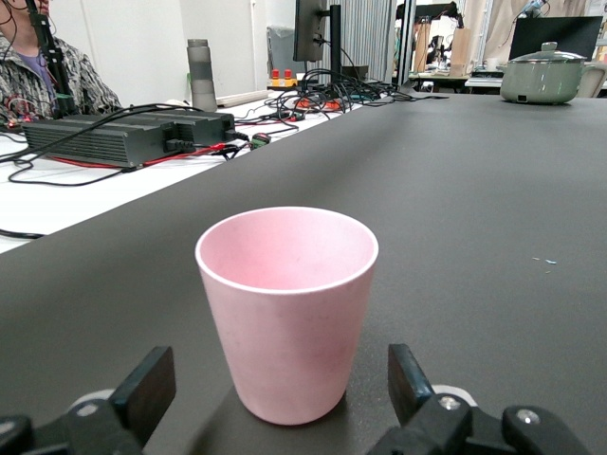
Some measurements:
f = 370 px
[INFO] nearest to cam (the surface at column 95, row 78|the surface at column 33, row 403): the surface at column 33, row 403
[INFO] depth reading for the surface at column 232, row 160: 59.9 cm
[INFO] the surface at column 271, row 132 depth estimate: 85.9 cm
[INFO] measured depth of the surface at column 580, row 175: 51.6 cm
